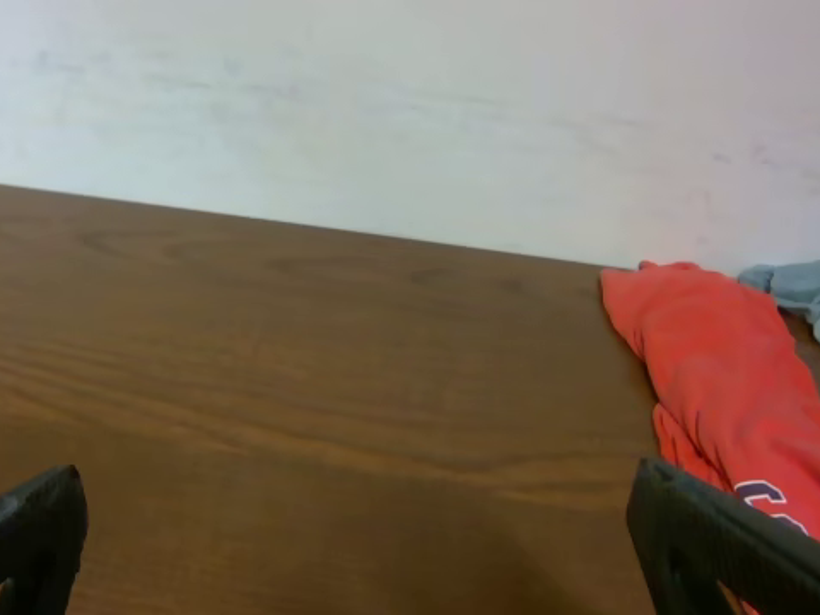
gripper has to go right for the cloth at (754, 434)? Yes
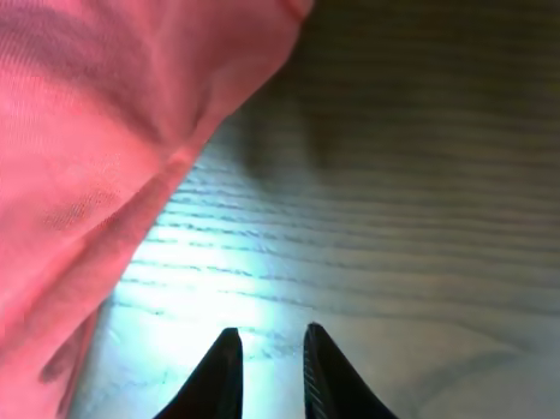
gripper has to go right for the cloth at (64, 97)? No
